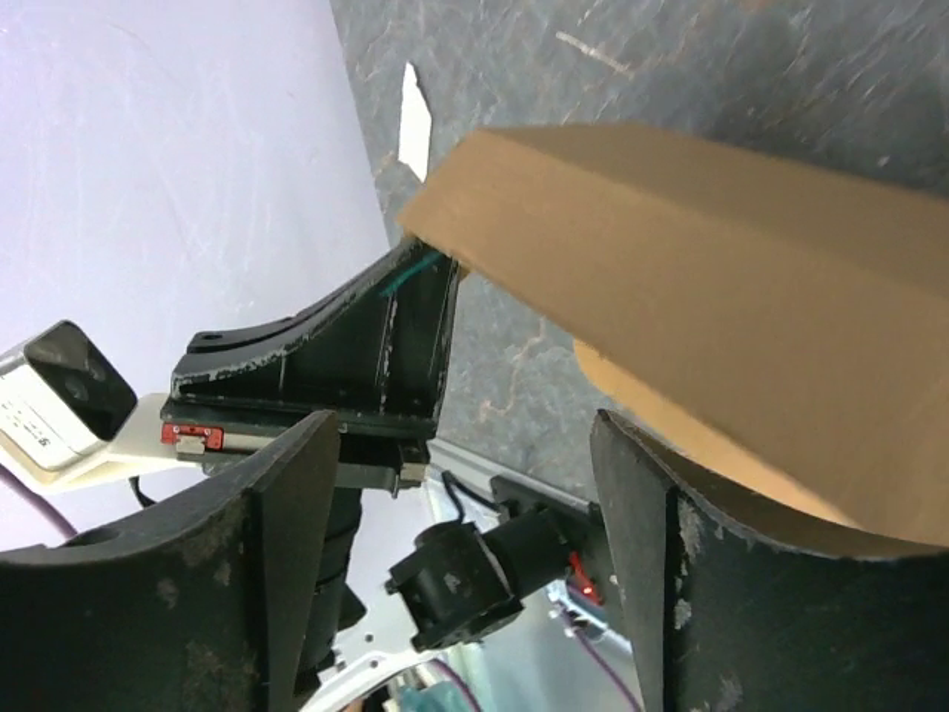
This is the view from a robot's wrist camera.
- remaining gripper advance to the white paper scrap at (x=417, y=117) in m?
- About 0.422 m along the axis.
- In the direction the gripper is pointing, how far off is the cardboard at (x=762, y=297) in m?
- Approximately 0.018 m.
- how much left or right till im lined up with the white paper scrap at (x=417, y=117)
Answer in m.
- Estimate: 0.042 m left.
